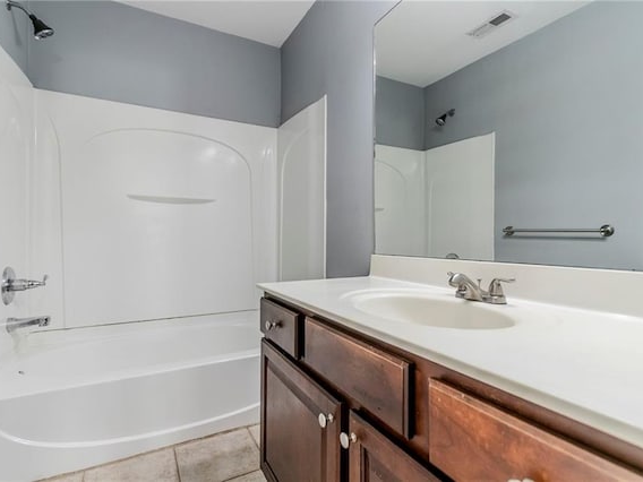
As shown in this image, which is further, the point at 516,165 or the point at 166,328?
the point at 166,328

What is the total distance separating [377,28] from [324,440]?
1.62m

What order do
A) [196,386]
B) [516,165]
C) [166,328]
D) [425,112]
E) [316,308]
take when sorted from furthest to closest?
1. [166,328]
2. [196,386]
3. [425,112]
4. [516,165]
5. [316,308]

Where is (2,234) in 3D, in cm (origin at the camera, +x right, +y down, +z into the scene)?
(-154, -3, 172)

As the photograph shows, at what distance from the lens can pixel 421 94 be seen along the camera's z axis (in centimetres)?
139

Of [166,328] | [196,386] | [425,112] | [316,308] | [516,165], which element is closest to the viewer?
[316,308]

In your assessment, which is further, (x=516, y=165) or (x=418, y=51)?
(x=418, y=51)

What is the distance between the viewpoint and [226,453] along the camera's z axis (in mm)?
1651

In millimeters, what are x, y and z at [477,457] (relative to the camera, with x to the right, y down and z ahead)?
(206, 287, 441)

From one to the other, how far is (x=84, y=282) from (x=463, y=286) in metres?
2.19

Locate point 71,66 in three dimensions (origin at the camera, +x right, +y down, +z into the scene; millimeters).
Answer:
(-1487, -1045, 2105)

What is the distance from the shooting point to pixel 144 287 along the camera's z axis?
2289 mm

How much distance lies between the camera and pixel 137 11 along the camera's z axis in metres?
2.26

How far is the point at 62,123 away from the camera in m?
2.09

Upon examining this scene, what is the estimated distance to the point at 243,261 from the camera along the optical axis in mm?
2587

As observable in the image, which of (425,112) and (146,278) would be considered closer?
(425,112)

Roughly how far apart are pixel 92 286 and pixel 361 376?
82.1 inches

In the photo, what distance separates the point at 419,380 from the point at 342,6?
1.93m

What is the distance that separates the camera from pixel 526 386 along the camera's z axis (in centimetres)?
38

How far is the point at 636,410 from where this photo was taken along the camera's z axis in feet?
1.04

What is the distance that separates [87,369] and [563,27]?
2641mm

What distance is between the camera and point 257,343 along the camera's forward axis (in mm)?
2362

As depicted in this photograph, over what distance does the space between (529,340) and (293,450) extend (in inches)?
30.3
